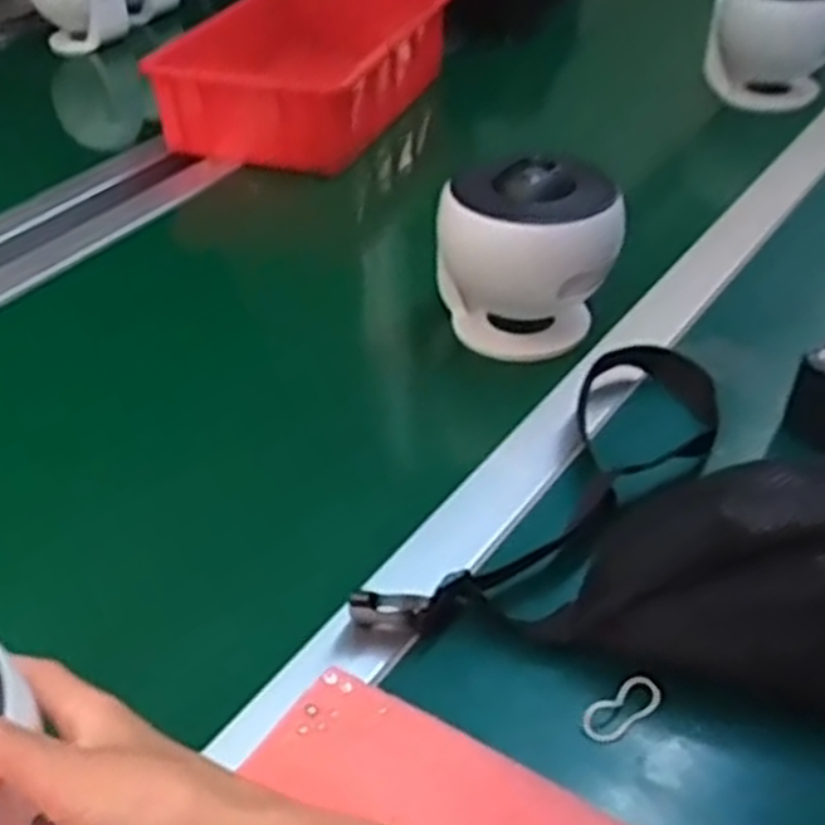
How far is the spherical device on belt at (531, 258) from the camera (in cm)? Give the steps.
Opposite edges: (532, 154), (532, 362)
True size: about 14.1 cm
Size in the image = 362 - 154 = 208 px
Focal length: about 990 px
Distance from the camera = focal length * true size / size in the image = 990 * 14.1 / 208 = 67.1 cm
